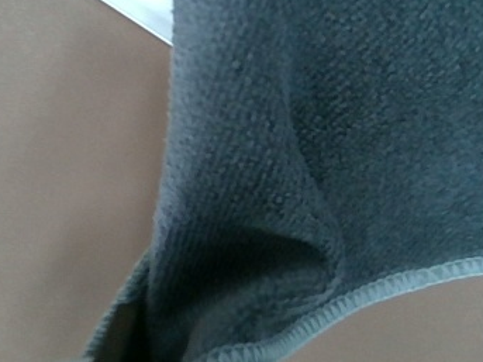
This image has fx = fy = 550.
| sideways offset of the towel at (389, 69) from fingertips (mm) | 56 to the right |
| the towel at (389, 69) z distance from camera (mm) | 139 |
| gripper-frame up/down to the towel at (389, 69) (mm) | 80 up |
